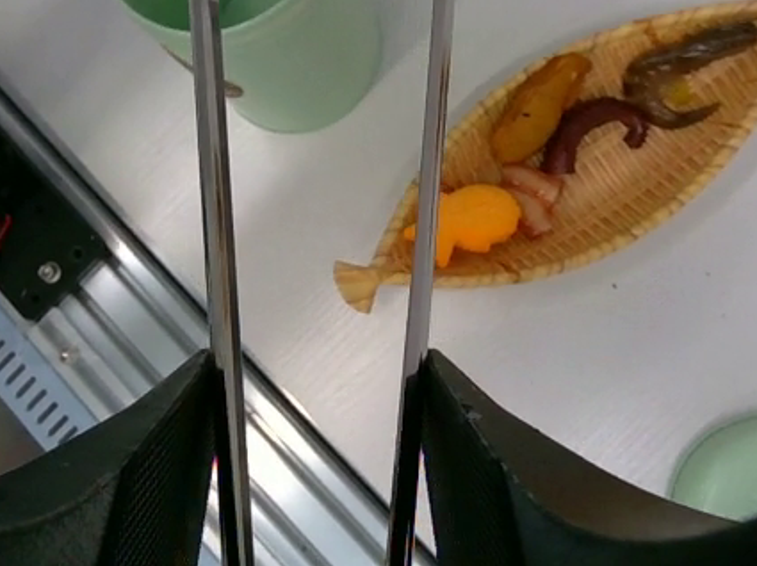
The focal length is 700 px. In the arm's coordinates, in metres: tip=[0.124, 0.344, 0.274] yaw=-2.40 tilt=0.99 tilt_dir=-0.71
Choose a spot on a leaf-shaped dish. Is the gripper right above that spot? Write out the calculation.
Leaf-shaped dish: pixel (620, 193)
Where the gripper would land: (397, 344)
Error right in the image: about 0.124 m
Error up in the image: about 0.083 m
Image right, in the arm's axes = (cos(yaw), sin(yaw)) = (cos(-2.40), sin(-2.40)) = (-0.737, -0.675)
Image up, in the arm's axes = (-sin(yaw), cos(yaw)) = (0.675, -0.737)
Move = error right * image right + error up * image up = 0.124 * (-0.737, -0.675) + 0.083 * (0.675, -0.737) = (-0.035, -0.145) m
Goal = tip + move = (0.124, 0.344) + (-0.035, -0.145) = (0.089, 0.199) m
Distance to move = sqrt((-0.035)^2 + (-0.145)^2) = 0.149 m
Lined up (within 0.02 m)? 0.149 >= 0.02, so no
